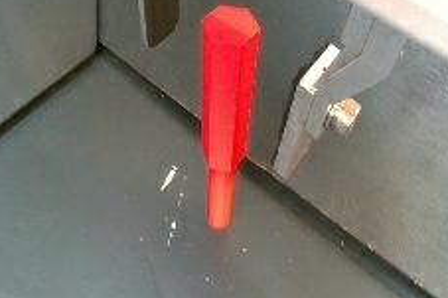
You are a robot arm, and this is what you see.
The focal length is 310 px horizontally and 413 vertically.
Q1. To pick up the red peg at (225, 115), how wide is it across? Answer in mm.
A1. 22 millimetres or so.

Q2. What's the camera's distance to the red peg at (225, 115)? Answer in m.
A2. 0.131 metres from the camera.

